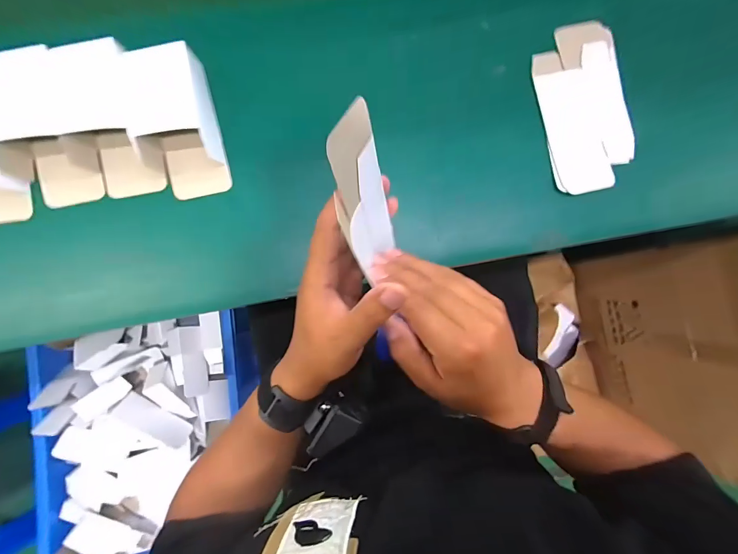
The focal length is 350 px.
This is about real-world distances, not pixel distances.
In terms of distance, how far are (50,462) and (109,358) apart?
0.802 ft

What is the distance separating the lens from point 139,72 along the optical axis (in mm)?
348

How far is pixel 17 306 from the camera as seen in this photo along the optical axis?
0.363 metres

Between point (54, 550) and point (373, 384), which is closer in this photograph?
point (373, 384)

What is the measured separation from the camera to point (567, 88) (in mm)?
432

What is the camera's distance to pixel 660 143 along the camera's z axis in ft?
2.988

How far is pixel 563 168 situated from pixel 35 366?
100.9 centimetres

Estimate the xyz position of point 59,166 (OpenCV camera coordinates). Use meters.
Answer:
(-0.338, -0.120, 0.373)

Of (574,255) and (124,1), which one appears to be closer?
(124,1)

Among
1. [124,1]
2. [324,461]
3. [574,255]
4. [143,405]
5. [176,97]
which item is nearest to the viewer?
[176,97]

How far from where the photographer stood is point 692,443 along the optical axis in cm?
84.3

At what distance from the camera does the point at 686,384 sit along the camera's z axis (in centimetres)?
82.7

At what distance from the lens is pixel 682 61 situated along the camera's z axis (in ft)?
2.826

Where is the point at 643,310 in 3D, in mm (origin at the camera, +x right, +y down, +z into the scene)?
(698, 86, 903)

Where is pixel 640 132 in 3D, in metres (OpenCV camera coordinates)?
(0.738, -0.394, 0.974)

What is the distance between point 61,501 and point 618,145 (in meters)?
1.168

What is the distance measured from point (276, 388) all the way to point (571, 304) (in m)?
1.085

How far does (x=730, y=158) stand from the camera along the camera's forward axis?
0.723m

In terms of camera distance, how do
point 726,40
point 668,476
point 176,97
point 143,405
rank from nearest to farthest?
point 668,476 < point 176,97 < point 143,405 < point 726,40

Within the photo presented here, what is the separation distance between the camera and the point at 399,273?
266 mm

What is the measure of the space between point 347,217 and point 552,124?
340 millimetres

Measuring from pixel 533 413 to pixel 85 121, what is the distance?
0.501 metres

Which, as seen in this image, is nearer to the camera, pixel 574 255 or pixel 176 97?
pixel 176 97
